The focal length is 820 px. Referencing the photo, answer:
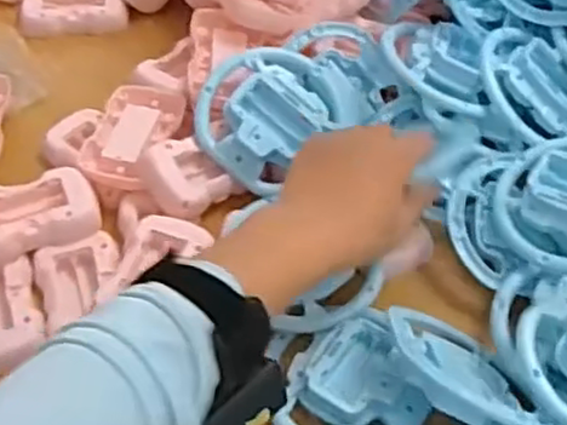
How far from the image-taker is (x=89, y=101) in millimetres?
638

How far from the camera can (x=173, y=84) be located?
0.60 meters

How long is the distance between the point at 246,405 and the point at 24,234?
0.20 metres

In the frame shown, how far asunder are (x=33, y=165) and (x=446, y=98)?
0.30 meters

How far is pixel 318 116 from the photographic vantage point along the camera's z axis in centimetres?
55.8

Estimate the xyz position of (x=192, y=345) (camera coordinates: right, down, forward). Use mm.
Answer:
(-38, 55, 339)

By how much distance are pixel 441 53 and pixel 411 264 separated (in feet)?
0.48

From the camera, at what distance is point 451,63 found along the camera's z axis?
557 mm

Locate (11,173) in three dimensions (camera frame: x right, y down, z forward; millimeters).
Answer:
(-192, -27, 583)

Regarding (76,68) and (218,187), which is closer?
(218,187)

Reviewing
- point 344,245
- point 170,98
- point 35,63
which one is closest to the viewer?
point 344,245

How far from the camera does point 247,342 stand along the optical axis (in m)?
0.37

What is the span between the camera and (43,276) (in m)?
0.52

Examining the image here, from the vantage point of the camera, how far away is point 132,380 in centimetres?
31.4

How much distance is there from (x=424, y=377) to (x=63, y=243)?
240mm

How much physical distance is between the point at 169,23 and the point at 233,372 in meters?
0.41

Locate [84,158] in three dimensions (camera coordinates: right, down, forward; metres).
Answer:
(-0.134, -0.037, 0.553)

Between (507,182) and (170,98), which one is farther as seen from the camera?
(170,98)

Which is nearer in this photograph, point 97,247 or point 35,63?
point 97,247

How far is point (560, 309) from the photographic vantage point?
45.6 cm

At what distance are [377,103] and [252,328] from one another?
10.88 inches

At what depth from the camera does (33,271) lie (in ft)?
1.70

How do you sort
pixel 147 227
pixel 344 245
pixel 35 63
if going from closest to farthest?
pixel 344 245
pixel 147 227
pixel 35 63
